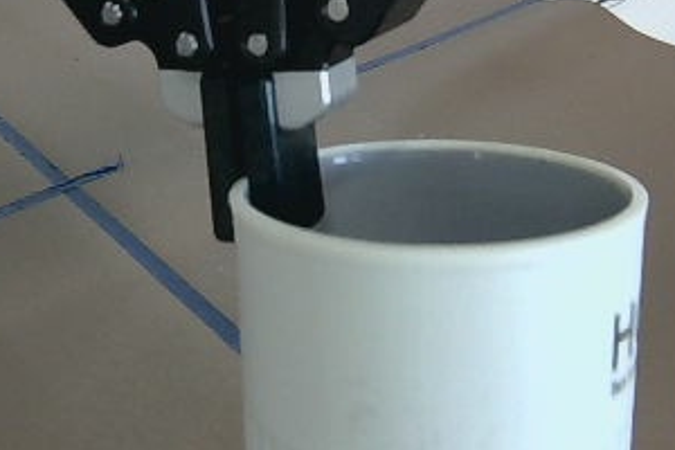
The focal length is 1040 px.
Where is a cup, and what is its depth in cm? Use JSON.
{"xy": [439, 338], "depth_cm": 16.4}
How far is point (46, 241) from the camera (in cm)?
54.1
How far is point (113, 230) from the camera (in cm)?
54.8
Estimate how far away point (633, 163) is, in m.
0.587
